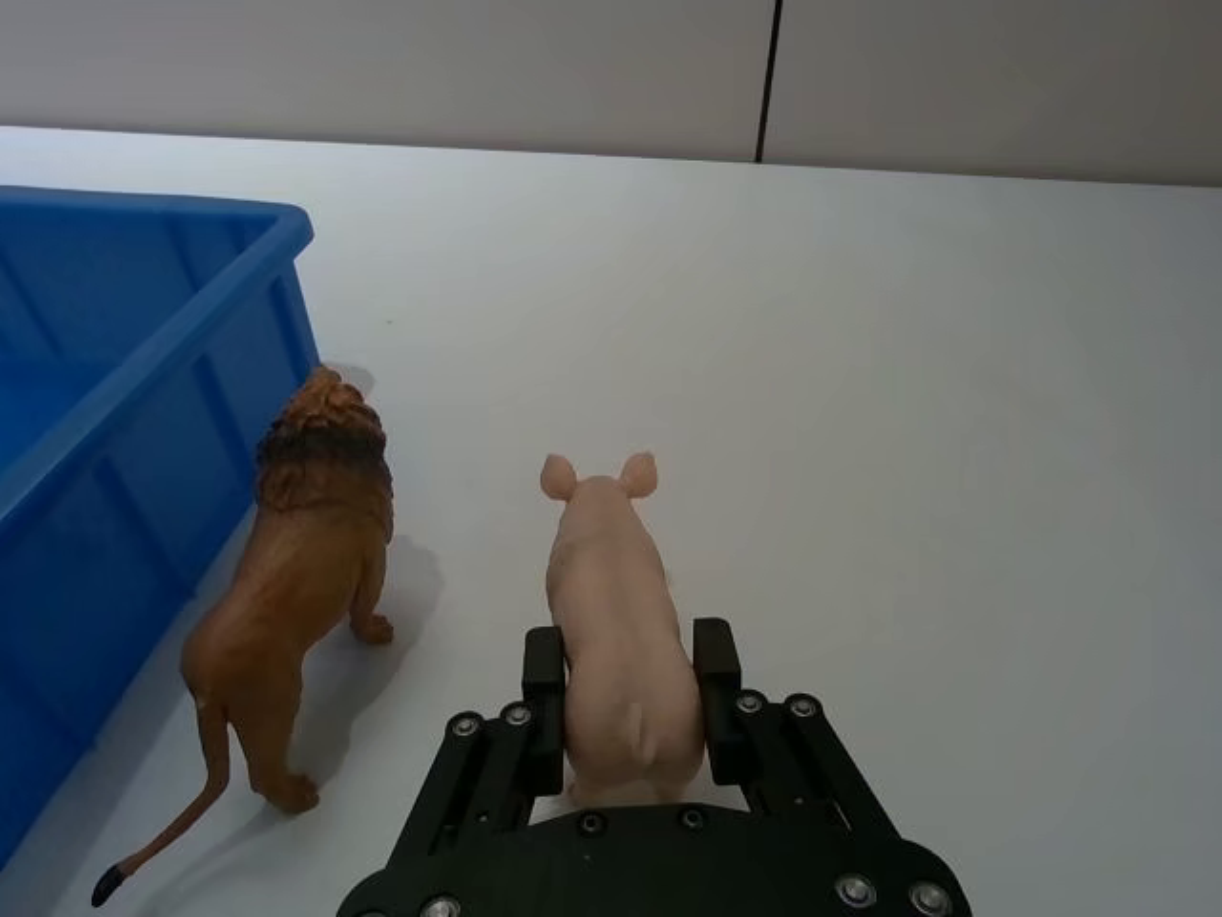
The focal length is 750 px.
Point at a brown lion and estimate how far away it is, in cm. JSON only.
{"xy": [306, 554], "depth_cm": 17.4}
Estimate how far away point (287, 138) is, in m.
0.516
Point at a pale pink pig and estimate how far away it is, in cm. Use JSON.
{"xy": [615, 610], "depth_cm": 16.6}
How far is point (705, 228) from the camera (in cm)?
41.4
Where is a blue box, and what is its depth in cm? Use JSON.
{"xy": [134, 362], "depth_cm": 19.4}
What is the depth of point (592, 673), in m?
0.157
